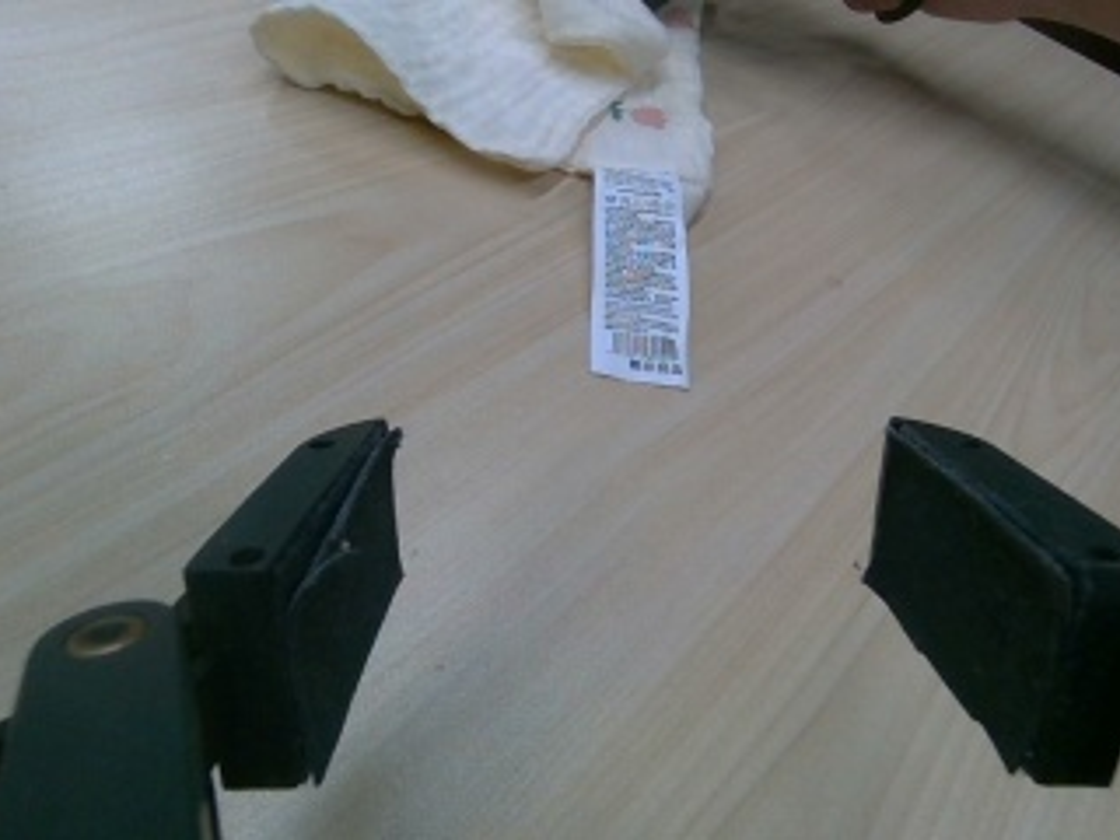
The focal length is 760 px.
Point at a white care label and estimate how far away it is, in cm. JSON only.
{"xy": [638, 302], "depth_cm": 21.8}
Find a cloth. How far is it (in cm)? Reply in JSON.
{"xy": [554, 82], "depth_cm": 27.9}
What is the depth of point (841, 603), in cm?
18.0
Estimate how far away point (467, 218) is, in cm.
23.0
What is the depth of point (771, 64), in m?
0.357
